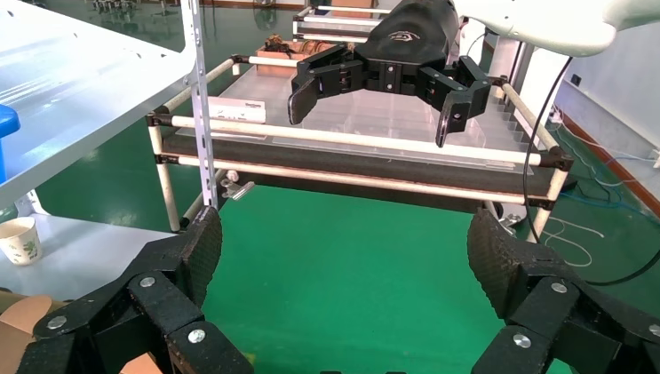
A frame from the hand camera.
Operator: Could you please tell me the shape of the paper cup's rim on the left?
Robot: Round
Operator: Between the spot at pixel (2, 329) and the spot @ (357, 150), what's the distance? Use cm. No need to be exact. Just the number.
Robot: 80
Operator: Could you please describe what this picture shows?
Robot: Black gripper fingers frame the view of a green surface, with a conveyor-like frame of pale tubes and a white robot arm with a black gripper beyond it, and shelving with a paper cup on the left.
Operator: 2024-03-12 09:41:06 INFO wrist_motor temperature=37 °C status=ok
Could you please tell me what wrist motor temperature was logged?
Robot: The logged wrist motor temperature was 37 °C.
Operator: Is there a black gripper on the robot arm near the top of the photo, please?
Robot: Yes, the robot arm near the top has a black gripper.
